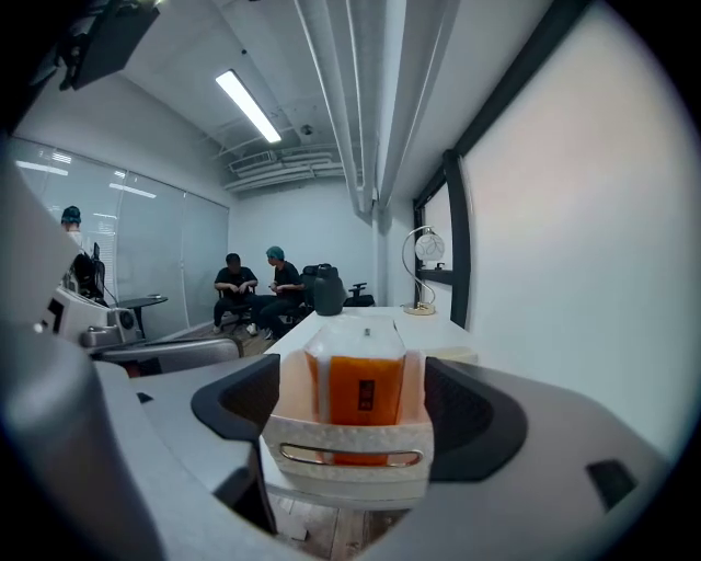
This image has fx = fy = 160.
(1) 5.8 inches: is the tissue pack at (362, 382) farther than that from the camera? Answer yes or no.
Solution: No
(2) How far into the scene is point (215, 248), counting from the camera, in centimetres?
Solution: About 270.9 centimetres
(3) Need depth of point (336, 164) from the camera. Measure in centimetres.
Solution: About 249.7 centimetres
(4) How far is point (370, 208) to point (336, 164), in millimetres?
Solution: About 966 millimetres
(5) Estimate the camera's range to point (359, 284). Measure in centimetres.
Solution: About 277.8 centimetres
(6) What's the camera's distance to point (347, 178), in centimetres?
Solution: About 172.5 centimetres
